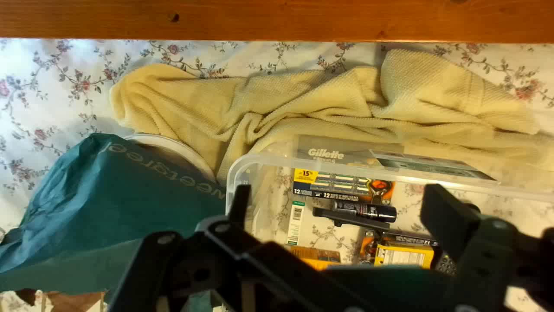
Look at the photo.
point column 518, row 60 range from camera: 54.1 cm
the black can located at column 365, row 211 z-depth: 65.4 cm
farthest of point column 112, row 229 and point column 239, row 145: point column 239, row 145
viewer distance to point column 19, row 280: 39.1 cm
point column 305, row 58 camera distance: 57.5 cm
point column 427, row 240 camera range: 67.5 cm
depth at point column 336, row 86: 54.7 cm
